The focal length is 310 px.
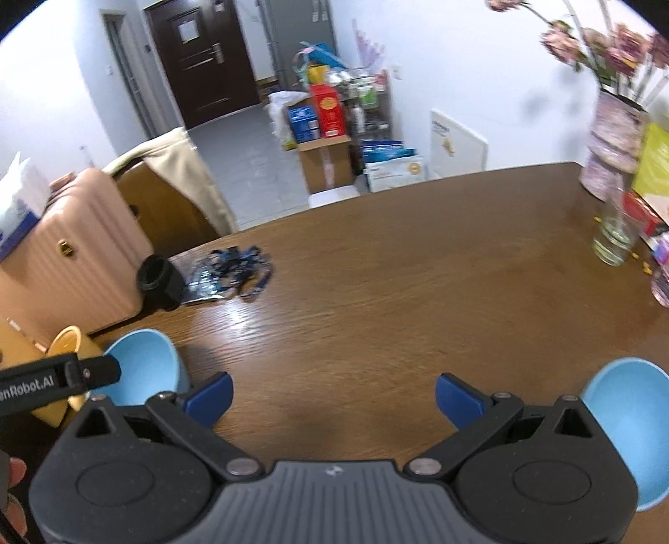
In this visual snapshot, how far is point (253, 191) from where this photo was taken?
212.9 centimetres

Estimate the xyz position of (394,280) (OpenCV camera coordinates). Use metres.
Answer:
(0.080, -0.031, 0.422)

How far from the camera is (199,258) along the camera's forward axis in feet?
1.68

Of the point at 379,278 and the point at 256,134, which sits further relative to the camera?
the point at 256,134

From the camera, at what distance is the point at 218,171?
2516 millimetres

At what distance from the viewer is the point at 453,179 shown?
559 mm

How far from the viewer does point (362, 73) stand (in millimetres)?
1644

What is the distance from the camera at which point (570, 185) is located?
0.52 m

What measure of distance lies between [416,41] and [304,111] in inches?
32.96

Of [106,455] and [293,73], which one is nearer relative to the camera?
[106,455]

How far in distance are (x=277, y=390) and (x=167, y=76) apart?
477.8 centimetres

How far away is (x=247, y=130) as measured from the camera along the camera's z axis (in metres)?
3.10

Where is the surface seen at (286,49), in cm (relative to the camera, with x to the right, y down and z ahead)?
(-43.9, -221.9, 202.8)

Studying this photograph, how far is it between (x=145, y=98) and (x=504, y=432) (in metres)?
4.30

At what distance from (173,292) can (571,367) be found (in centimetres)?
56.9

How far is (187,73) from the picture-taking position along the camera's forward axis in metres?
3.06

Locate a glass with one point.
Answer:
[615, 234]

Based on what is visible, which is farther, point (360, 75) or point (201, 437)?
point (360, 75)
